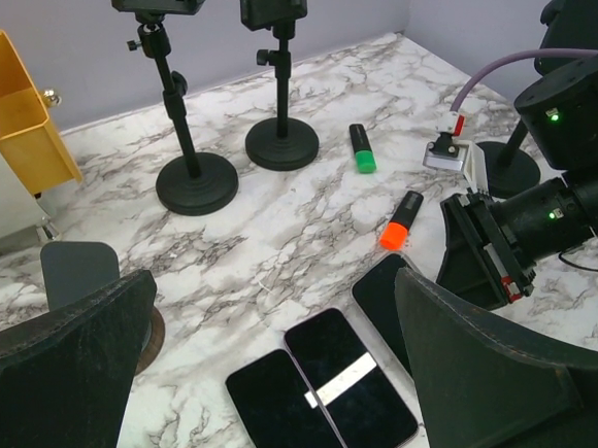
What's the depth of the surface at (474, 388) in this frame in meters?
0.085 m
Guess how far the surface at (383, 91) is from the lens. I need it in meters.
0.736 m
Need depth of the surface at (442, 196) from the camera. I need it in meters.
0.572 m
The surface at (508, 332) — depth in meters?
0.087 m
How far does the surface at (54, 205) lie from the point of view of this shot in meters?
0.534 m
